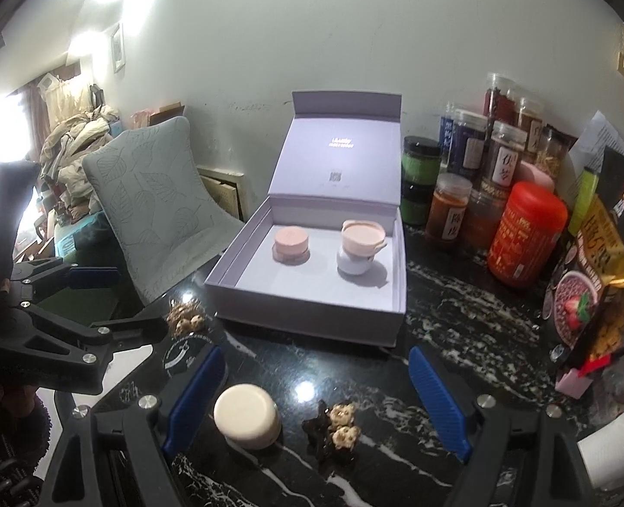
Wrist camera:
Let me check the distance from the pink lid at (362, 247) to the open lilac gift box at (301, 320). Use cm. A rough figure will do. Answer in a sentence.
The pink lid at (362, 247) and the open lilac gift box at (301, 320) sit about 12 cm from each other.
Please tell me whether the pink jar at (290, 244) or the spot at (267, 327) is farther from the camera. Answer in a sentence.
Given the pink jar at (290, 244) and the spot at (267, 327), the farther one from the lens is the pink jar at (290, 244).
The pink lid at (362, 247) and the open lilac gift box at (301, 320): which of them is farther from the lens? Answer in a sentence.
Between the pink lid at (362, 247) and the open lilac gift box at (301, 320), the object deeper in the scene is the pink lid.
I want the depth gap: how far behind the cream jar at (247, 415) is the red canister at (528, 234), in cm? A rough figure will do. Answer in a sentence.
Relative to the cream jar at (247, 415), the red canister at (528, 234) is further back by 11 cm.
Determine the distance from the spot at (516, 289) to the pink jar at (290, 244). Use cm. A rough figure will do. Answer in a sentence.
The spot at (516, 289) and the pink jar at (290, 244) are 38 cm apart.
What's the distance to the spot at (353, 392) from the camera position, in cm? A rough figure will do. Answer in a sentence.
In this image, the depth of the spot at (353, 392) is roughly 24 cm.
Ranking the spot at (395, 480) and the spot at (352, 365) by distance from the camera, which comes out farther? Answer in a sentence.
Looking at the spot at (395, 480) and the spot at (352, 365), the one further back is the spot at (352, 365).
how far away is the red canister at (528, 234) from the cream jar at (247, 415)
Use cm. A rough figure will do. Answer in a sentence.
The actual distance between the cream jar at (247, 415) and the red canister at (528, 234) is close to 41 cm.
